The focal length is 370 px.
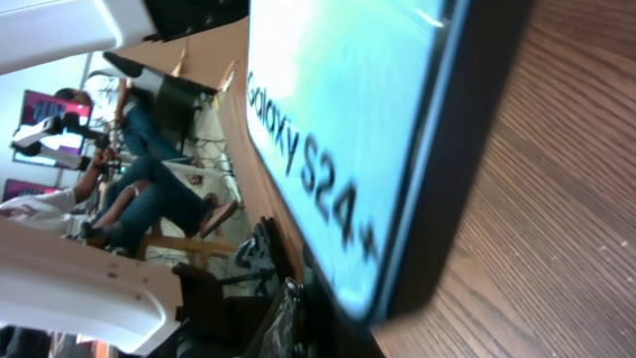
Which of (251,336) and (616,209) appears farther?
(251,336)

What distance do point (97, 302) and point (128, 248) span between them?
6.250 feet

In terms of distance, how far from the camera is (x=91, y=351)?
4.858ft

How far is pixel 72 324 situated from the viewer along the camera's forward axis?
0.895ft

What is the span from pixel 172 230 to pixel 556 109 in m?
2.37

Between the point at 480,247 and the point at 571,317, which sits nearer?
the point at 571,317

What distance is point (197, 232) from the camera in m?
2.35

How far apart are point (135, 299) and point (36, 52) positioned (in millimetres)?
206

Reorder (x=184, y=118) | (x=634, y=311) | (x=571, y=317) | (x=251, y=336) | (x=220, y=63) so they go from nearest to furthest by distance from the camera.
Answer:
(x=634, y=311)
(x=571, y=317)
(x=251, y=336)
(x=220, y=63)
(x=184, y=118)

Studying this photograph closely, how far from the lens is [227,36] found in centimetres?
76.0

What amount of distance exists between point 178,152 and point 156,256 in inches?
56.95

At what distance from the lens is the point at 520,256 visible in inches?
9.89

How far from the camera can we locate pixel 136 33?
0.17m

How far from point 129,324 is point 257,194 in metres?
0.31

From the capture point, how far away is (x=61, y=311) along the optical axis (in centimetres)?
26.3

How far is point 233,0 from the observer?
6.69 inches

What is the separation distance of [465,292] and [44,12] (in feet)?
1.00

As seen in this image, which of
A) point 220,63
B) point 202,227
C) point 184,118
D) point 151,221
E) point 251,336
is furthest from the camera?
point 184,118

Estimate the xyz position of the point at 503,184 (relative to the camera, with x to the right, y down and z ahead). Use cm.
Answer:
(13.9, 0.4, 26.9)

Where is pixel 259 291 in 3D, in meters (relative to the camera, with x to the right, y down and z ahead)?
(-0.073, 0.140, 0.460)

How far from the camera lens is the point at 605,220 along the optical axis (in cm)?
21.5

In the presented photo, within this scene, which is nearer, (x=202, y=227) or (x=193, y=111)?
(x=202, y=227)

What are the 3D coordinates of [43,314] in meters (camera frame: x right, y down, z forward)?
(-0.191, 0.094, 0.257)
